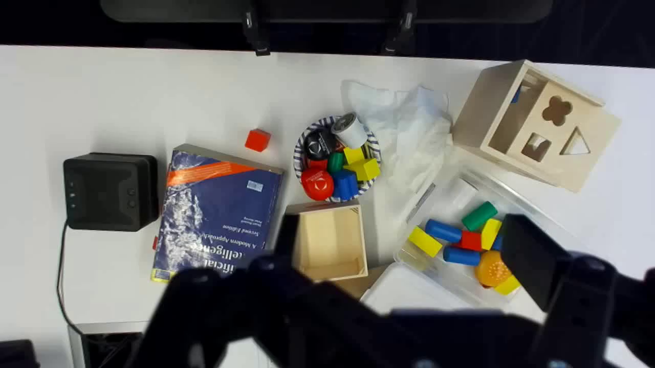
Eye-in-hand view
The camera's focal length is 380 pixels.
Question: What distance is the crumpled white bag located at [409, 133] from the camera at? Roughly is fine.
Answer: Roughly 0.63 metres.

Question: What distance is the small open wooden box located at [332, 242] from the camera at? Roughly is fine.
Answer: Roughly 0.71 metres.

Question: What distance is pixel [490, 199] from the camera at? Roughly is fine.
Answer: Roughly 0.71 metres.

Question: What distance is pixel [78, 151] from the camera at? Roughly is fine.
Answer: Roughly 0.65 metres.

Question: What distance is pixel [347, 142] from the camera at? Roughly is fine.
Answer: Roughly 0.61 metres.

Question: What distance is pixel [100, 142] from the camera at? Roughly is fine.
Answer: Roughly 0.65 metres.

